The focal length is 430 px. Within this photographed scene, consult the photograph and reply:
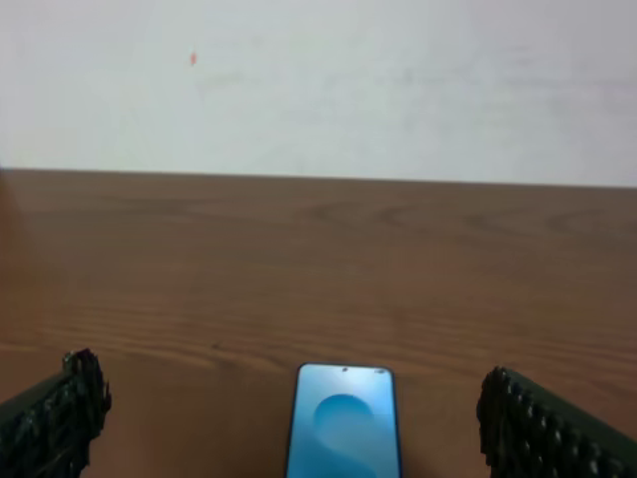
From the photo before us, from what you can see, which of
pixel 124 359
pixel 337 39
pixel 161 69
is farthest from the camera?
pixel 161 69

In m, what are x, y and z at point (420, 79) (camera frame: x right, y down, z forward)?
(0.129, -0.205, 0.559)

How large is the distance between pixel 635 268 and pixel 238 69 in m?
0.518

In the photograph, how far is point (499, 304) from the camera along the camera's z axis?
42.5cm

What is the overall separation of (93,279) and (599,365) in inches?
18.97

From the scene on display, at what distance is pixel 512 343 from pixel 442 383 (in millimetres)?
83

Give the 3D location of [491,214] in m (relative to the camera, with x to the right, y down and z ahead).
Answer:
(0.220, -0.031, 0.563)

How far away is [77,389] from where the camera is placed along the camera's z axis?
0.086m

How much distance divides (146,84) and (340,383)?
1.584 feet

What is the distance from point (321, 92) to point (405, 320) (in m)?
0.328

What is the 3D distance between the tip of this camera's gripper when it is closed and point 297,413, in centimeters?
24.2

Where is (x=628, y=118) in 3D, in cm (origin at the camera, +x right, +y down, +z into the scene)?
(40.1, -15.6, 58.0)

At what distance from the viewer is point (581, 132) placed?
1.943ft

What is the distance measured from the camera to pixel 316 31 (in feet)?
1.752

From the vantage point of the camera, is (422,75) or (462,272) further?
(422,75)

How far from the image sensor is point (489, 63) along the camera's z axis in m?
0.546

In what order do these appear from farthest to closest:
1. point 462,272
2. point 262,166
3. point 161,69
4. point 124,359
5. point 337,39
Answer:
1. point 262,166
2. point 161,69
3. point 337,39
4. point 462,272
5. point 124,359

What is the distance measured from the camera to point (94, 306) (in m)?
0.414

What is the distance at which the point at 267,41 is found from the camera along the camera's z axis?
0.545 metres

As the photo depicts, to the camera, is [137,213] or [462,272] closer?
[462,272]

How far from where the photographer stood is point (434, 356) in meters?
0.372

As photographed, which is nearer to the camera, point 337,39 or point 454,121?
point 337,39

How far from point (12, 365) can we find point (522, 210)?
1.924ft

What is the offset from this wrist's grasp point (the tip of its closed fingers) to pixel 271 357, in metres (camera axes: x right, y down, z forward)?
(-0.034, 0.068, 0.272)

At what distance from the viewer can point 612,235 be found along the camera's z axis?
1.722 ft

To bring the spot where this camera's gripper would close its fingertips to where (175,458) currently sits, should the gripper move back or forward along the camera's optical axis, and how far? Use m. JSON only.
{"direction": "forward", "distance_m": 0.197}

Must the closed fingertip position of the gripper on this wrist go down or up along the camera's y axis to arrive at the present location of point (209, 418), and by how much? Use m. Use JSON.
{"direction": "down", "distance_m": 0.101}
